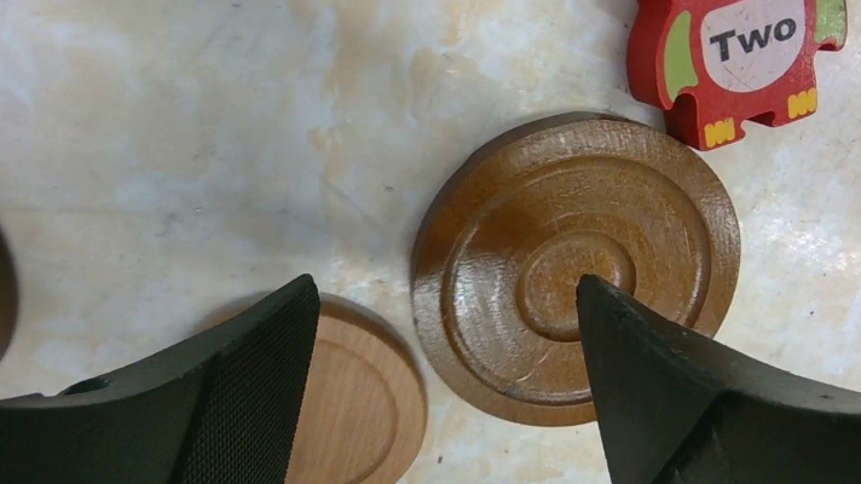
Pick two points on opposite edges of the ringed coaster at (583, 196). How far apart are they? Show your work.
Actual span ≈ 10.6 cm
Edge pixels: (429, 360), (704, 165)
Span in pixels = √((704 - 429)² + (360 - 165)²) = 337 px
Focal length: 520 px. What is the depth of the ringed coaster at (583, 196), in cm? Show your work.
Depth = focal length · actual span / span in pixels = 520 · 10.6 / 337 = 16.4 cm
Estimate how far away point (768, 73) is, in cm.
14.2
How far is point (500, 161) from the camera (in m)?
0.151
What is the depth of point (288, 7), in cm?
13.9
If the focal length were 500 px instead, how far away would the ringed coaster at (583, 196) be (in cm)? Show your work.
Depth = focal length · actual span / span in pixels = 500 · 10.6 / 337 = 15.7 cm
